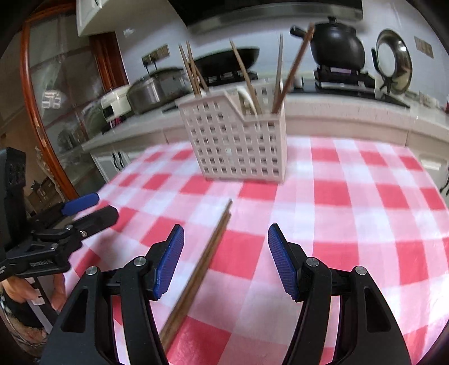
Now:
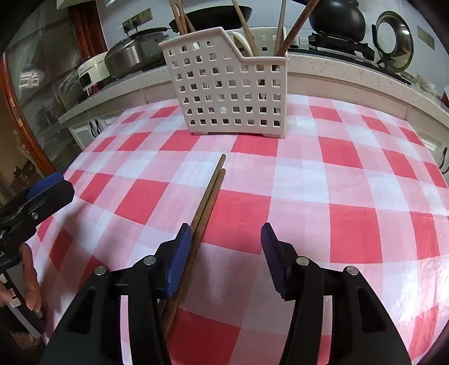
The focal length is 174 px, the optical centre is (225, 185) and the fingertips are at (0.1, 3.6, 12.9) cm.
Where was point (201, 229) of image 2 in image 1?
[209, 259]
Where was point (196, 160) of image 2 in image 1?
[208, 203]
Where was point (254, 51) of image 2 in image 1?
[257, 105]
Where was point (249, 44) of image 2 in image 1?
[252, 99]
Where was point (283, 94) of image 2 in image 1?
[279, 147]
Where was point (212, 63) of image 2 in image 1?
[219, 122]
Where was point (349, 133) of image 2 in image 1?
[345, 172]
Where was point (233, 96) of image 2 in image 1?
[238, 150]
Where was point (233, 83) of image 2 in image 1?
[237, 139]
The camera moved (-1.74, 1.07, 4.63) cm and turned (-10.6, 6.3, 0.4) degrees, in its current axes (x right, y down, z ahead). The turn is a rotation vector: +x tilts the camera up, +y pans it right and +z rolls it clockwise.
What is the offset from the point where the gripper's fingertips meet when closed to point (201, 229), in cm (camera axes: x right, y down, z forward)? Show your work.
Match in image 1: (209, 259)
Lens distortion: small
Without the rotation = (209, 259) rotated by (10.6, -6.3, -0.4) degrees = (191, 224)
Parallax in x = 191 - 201 = -10 px
Pixels from centre = 191 - 225 = -34 px
Depth = (focal length * move right - pixels from centre * move ahead) / parallax = (174 * (-1.74) - (-34) * 4.63) / (-10) = (-302.76 - (-157.42)) / (-10) = -145.34 / (-10) = 14.5 cm
Right of the camera = (x - centre x) * depth / focal length = (201 - 225) * 14.5 / 174 = -2.0 cm
Down from the camera = (y - centre y) * depth / focal length = (229 - 185) * 14.5 / 174 = 3.7 cm
Offset = (right, down, depth) - fingertips = (-2.0, 3.7, 14.5) - (0.1, 3.6, 12.9) = (-2.1, 0.1, 1.6) cm
Is that point where the fingertips would close? no
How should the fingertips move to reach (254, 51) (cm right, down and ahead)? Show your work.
Match in image 1: (257, 105)
Lens distortion: too large to triangulate
Estimated depth ≈ 18.2 cm
Right of the camera ≈ 4.0 cm
Down from the camera ≈ -18.3 cm
Offset = (right, down, depth) - fingertips = (4.0, -18.3, 18.2) - (0.1, 3.6, 12.9) = (3.9, -21.9, 5.3) cm
Is that point where the fingertips would close? no
